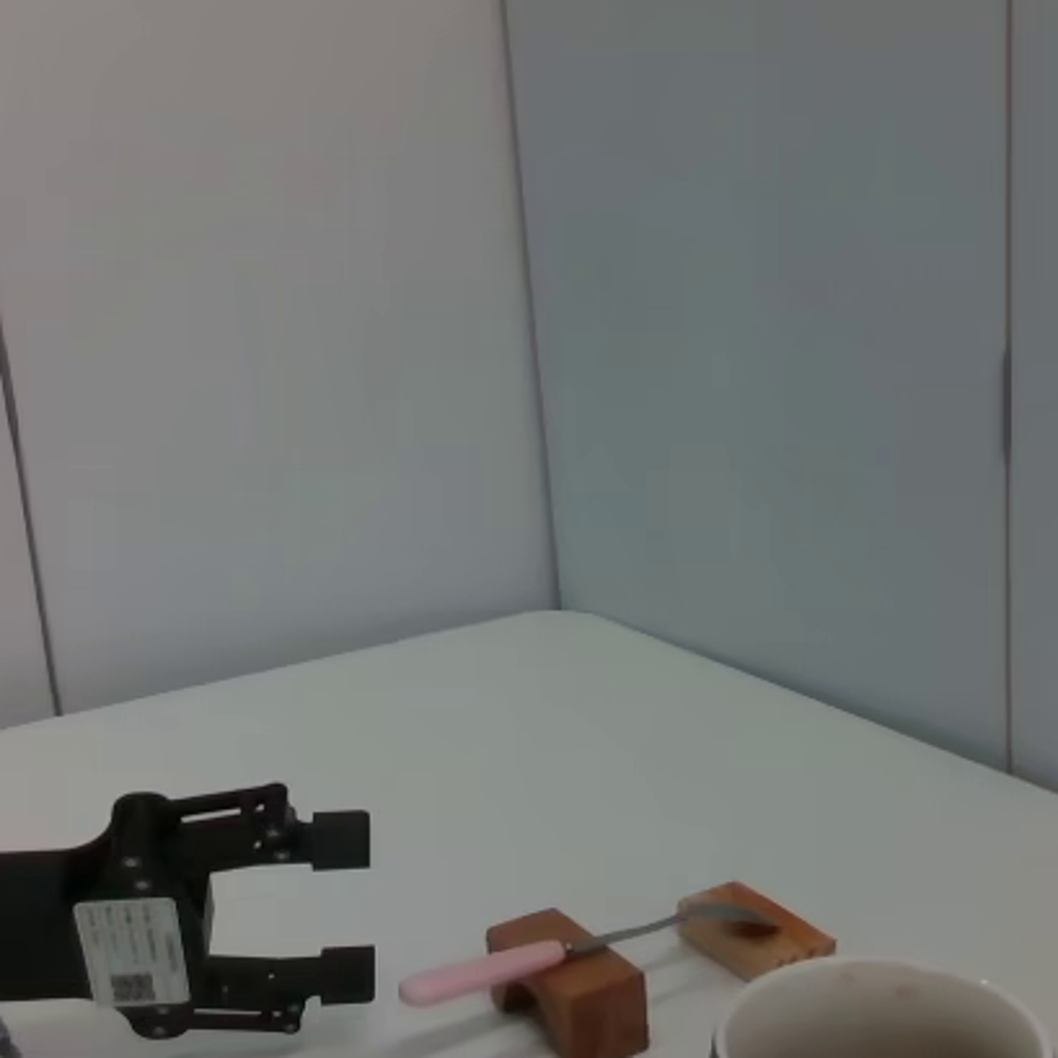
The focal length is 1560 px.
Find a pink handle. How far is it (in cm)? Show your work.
Pixel: (441, 984)
Edge pixels: (399, 996), (566, 949)
Size in the image = sqrt((566 - 399)^2 + (996 - 949)^2) = 173 px
Physical size: about 5.8 cm
Distance from the camera = focal length * physical size / size in the image = 1560 * 5.8 / 173 = 52.3 cm
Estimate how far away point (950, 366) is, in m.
0.72
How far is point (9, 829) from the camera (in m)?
0.75
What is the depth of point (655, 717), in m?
0.85
